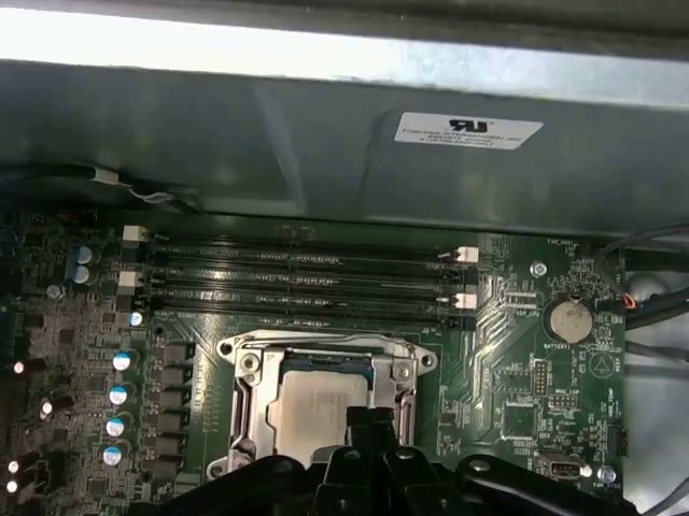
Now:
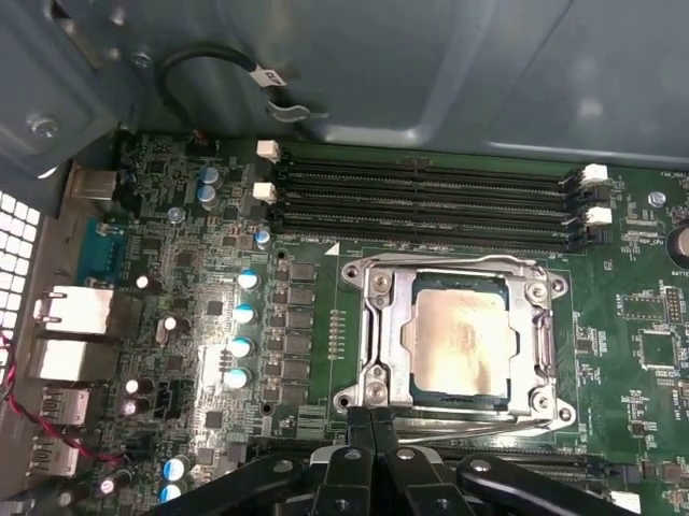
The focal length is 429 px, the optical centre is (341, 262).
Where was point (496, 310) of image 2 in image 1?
[360, 389]
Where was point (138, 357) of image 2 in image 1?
[26, 431]
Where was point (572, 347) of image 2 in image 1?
[436, 420]
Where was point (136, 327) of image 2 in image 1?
[22, 402]
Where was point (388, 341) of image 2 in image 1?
[255, 418]
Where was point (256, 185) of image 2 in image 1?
[122, 274]
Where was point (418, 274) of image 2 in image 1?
[286, 354]
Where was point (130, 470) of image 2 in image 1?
out of view
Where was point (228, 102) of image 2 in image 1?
[89, 189]
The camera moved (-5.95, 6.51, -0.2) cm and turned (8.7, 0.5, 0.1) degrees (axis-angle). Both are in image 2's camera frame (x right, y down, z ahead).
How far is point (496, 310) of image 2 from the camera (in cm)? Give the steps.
In image 1: (360, 389)
Lens distortion: small
With the camera's turn undone = (360, 389) rotated by (-8.7, -0.5, -0.1) degrees = (358, 464)
Disparity in y = 464 - 310 = 154 px
Pixels from centre = 464 - 262 = 202 px
Depth = (focal length * move down - pixels from centre * move ahead) / disparity = (429 * 6.51 - 202 * (-0.2)) / 154 = (2792.79 - (-40.4)) / 154 = 2833.19 / 154 = 18.4 cm
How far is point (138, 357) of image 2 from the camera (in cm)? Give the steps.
In image 1: (26, 431)
Lens distortion: small
With the camera's turn undone = (26, 431) rotated by (-8.7, -0.5, -0.1) degrees = (-4, 514)
Disparity in y = 514 - 357 = 157 px
Pixels from centre = 514 - 262 = 252 px
Depth = (focal length * move down - pixels from centre * move ahead) / disparity = (429 * 6.51 - 252 * (-0.2)) / 157 = (2792.79 - (-50.4)) / 157 = 2843.19 / 157 = 18.1 cm
